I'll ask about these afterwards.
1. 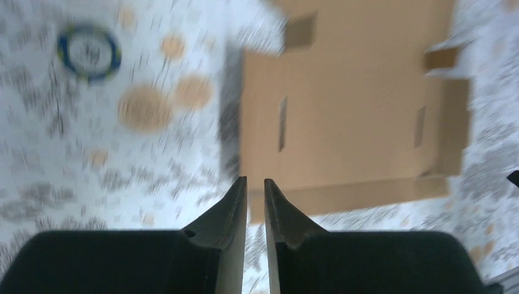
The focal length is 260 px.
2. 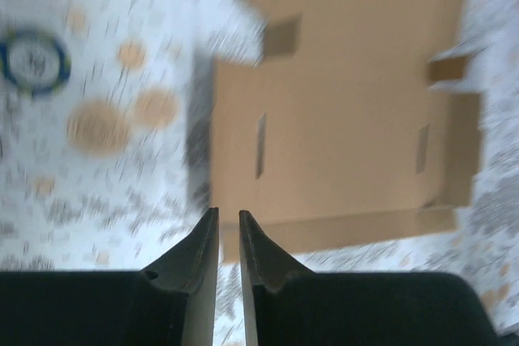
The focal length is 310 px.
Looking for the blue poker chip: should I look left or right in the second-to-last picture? left
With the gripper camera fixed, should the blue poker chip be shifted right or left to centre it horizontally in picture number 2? right
